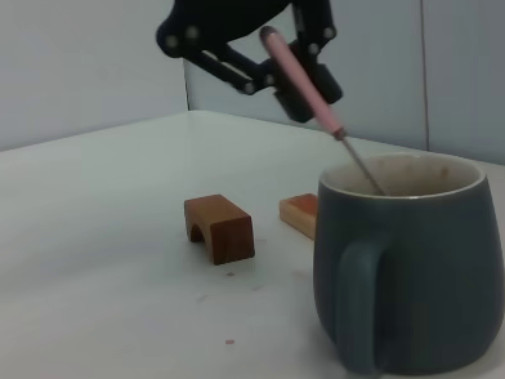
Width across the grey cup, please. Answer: Roughly 3.4 inches
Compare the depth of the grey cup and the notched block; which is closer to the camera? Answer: The grey cup
